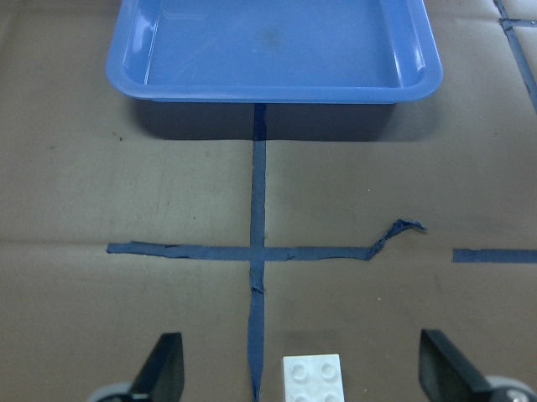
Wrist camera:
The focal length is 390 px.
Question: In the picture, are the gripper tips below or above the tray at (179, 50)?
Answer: Below

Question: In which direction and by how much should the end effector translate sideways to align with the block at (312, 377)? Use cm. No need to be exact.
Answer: Right 1 cm

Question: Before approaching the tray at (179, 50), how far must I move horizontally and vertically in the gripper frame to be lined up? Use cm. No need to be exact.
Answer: Left 9 cm; up 17 cm

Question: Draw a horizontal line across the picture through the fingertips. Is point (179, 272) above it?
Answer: Yes

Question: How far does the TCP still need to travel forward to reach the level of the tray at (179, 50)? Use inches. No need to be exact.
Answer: 8 in

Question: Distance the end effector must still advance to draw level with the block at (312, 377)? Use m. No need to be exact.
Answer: 0.05 m

